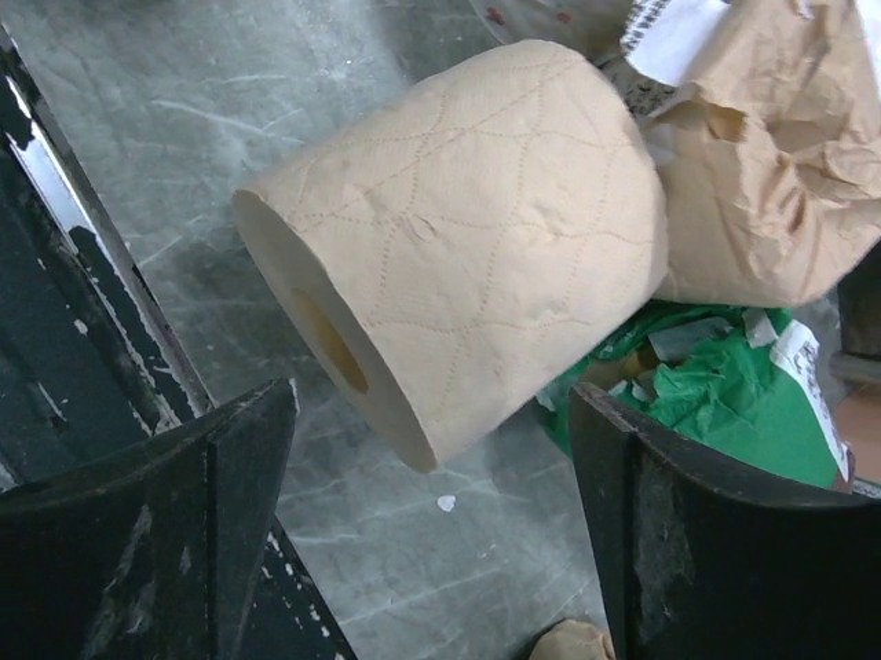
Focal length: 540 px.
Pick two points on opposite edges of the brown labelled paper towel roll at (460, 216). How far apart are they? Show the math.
True size ≈ 9.6 cm
Edges: (390, 108), (560, 371)
Apparent size = √((560 − 390)² + (371 − 108)²) = 313 px
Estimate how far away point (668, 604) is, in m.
0.085
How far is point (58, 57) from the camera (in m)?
0.173
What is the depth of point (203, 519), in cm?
8.9
